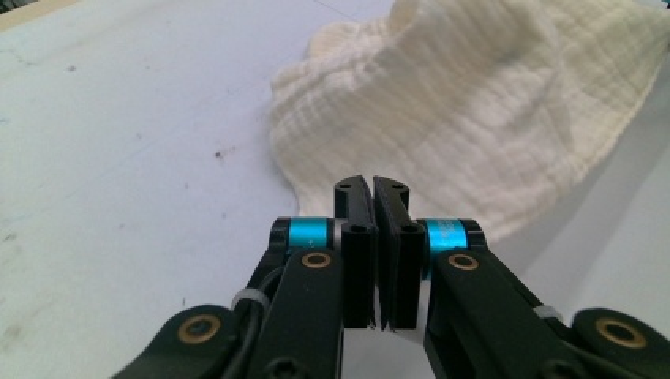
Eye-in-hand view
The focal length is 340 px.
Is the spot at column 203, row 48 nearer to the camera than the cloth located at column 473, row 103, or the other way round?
the cloth located at column 473, row 103

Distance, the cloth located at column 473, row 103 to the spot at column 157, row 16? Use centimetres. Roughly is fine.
28 centimetres

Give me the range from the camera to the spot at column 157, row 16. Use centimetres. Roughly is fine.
30 centimetres

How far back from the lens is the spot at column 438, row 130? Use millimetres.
163 millimetres

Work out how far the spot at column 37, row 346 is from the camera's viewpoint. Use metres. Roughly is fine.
0.15 metres

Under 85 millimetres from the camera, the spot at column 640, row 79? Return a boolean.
false

